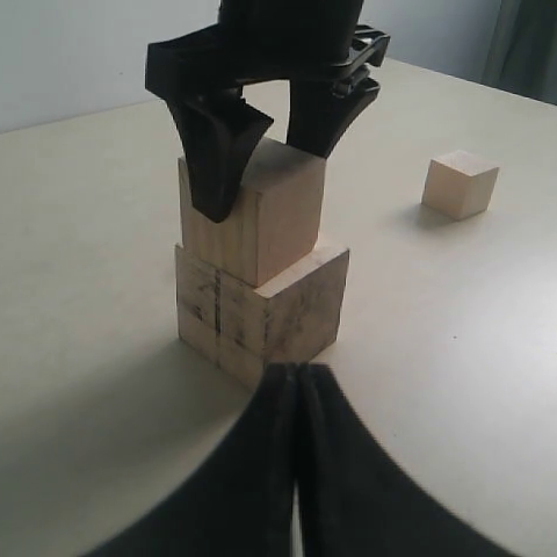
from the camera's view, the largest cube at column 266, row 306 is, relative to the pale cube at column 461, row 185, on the left.
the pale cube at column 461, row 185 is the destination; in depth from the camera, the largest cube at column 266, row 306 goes farther
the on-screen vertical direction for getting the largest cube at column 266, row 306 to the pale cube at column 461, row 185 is up
